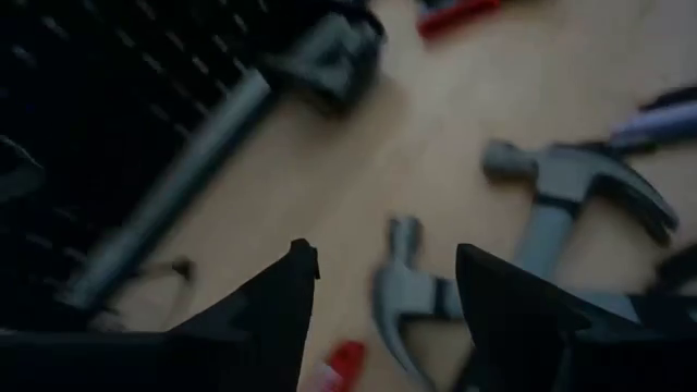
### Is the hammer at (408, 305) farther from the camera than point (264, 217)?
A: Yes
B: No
B

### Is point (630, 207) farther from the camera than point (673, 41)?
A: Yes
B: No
B

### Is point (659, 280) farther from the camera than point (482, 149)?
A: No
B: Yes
A

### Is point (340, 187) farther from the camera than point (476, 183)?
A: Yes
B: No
A

